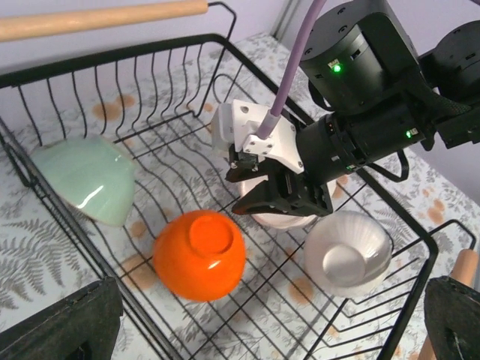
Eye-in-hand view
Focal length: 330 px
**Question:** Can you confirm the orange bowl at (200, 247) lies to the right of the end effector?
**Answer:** Nope.

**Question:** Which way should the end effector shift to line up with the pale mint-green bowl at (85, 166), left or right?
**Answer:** Left.

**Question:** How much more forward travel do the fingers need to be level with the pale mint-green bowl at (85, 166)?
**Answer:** About 22.5 centimeters.

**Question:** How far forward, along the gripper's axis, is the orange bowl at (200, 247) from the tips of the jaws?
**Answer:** About 22.2 centimeters.

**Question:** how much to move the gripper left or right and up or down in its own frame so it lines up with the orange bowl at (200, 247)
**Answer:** 7.6 centimeters left and 14.9 centimeters down.

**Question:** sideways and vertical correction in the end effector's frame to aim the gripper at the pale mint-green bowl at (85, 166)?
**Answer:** 18.5 centimeters left and 5.4 centimeters down.

